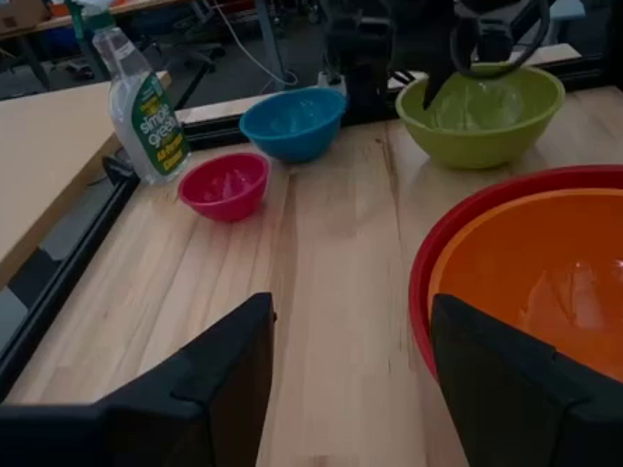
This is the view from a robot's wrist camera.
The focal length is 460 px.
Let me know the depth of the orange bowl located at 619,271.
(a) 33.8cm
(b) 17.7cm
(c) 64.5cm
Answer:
(a)
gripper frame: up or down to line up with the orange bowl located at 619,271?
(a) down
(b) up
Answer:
(a)
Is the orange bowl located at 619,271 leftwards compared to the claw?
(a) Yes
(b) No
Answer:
(b)
